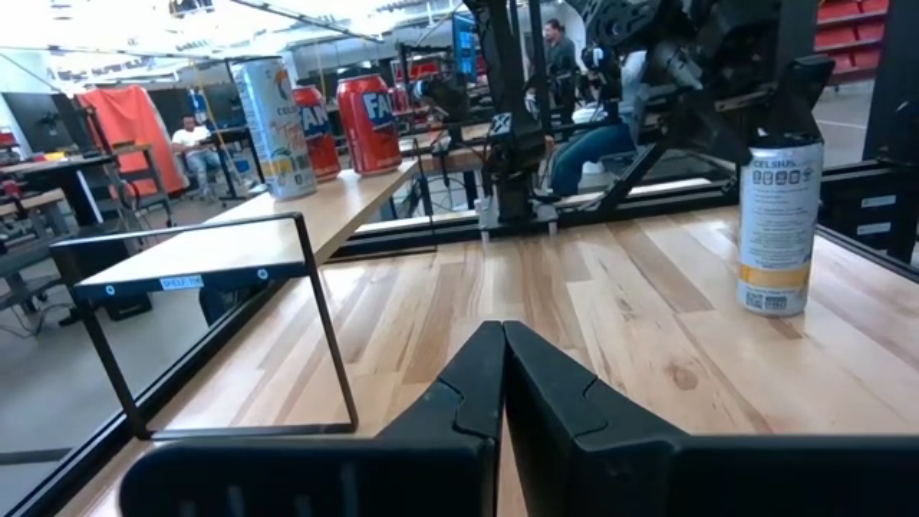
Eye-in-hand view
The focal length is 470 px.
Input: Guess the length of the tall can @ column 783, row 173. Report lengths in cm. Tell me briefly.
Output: Best guess, 16.0 cm.
